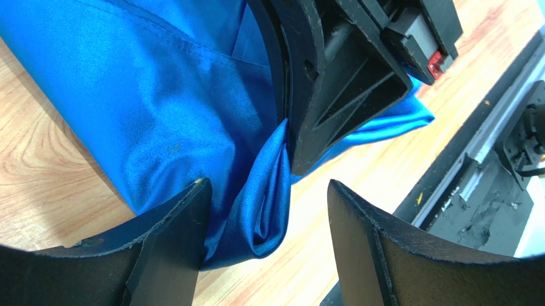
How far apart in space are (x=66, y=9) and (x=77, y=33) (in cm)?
1.1

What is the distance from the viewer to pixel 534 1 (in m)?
0.51

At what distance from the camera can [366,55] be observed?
0.14 meters

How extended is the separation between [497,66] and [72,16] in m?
0.47

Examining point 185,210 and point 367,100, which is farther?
point 367,100

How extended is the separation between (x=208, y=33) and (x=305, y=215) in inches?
5.24

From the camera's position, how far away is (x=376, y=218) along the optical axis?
0.10m

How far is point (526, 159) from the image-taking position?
0.38 meters

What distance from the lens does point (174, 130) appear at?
6.31 inches

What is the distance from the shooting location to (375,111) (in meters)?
0.16

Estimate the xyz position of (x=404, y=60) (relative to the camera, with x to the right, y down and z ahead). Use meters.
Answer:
(0.055, -0.039, 0.127)

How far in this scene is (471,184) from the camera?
12.58 inches

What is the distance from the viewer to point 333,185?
5.39 inches

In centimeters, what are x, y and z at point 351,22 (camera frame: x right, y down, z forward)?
(2.7, -4.5, 10.3)

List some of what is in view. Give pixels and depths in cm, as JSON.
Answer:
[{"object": "rail", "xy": [472, 155], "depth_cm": 33.4}]

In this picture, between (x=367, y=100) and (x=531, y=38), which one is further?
(x=531, y=38)

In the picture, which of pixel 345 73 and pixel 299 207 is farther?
pixel 299 207

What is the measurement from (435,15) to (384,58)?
2.4 cm
